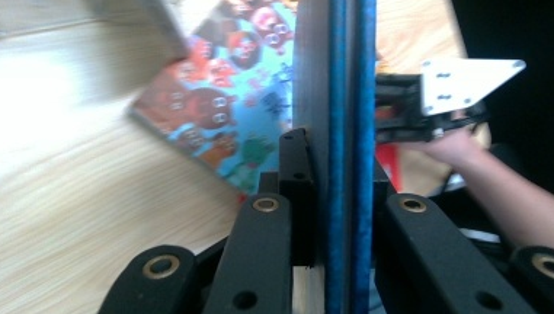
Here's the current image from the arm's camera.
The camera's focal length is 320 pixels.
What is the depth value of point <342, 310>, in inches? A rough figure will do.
3 inches
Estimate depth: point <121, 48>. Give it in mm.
296 millimetres
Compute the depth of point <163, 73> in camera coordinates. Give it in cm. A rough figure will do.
29 centimetres
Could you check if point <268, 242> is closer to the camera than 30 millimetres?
no
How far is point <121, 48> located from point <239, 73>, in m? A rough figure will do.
0.11 metres
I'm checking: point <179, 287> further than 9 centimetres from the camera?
no
